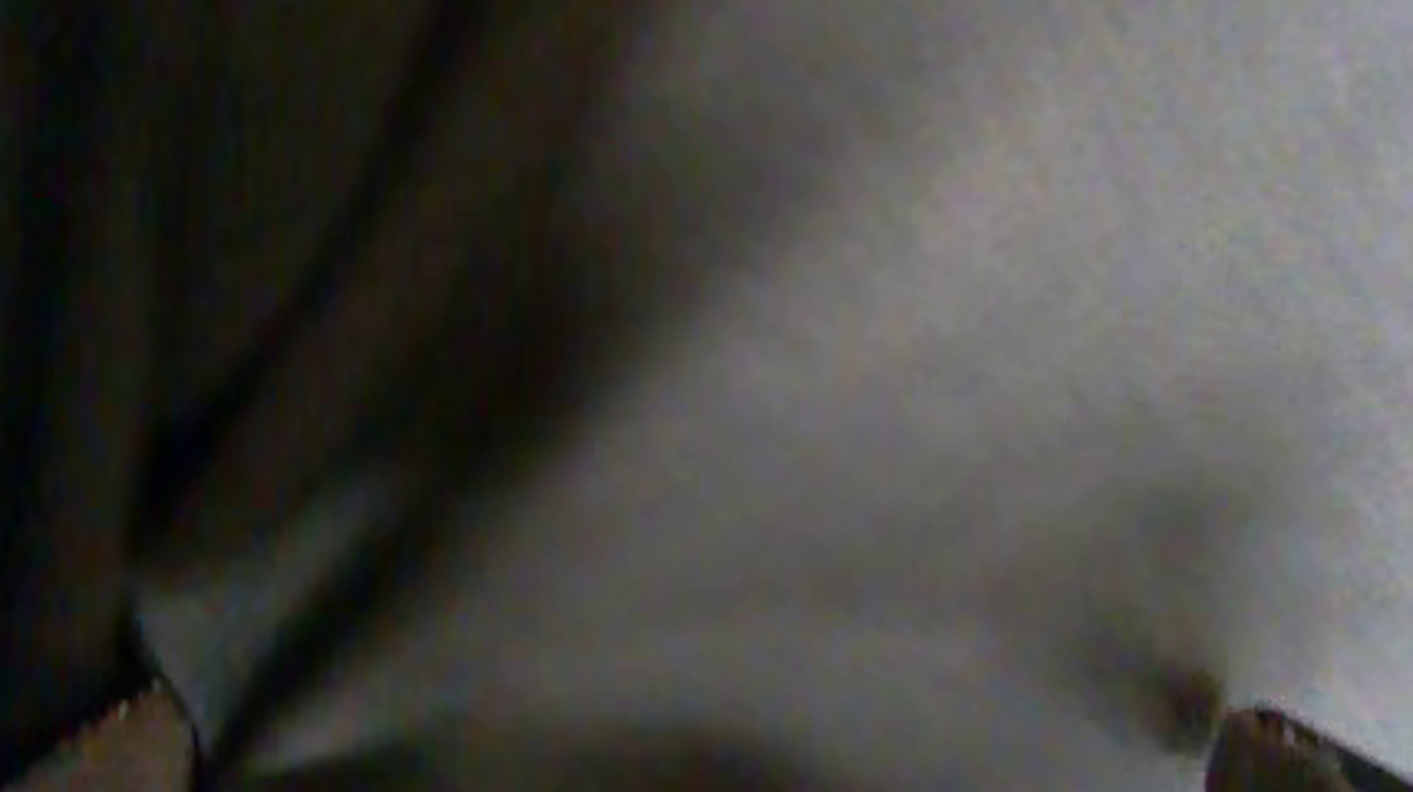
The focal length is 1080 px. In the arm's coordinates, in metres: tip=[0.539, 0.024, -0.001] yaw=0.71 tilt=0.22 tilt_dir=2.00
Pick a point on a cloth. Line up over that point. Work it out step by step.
Cloth: at (777, 275)
Going straight down, the gripper lands at: (690, 706)
Offset right in the image ≈ 0.008 m
Offset up in the image ≈ 0.041 m
Image right, in the arm's axes = (cos(yaw), sin(yaw)) = (cos(0.71), sin(0.71)) = (0.758, 0.652)
Image up, in the arm's axes = (-sin(yaw), cos(yaw)) = (-0.652, 0.758)
Move = offset right · image right + offset up · image up = 0.008 · (0.758, 0.652) + 0.041 · (-0.652, 0.758) = (-0.021, 0.036) m
New position = tip + move = (0.539, 0.024) + (-0.021, 0.036) = (0.518, 0.060) m
Distance to move = √((-0.021)² + 0.036²) = 0.042 m
Lined up to begin with (within 0.02 m)? 0.042 ≥ 0.02, so no
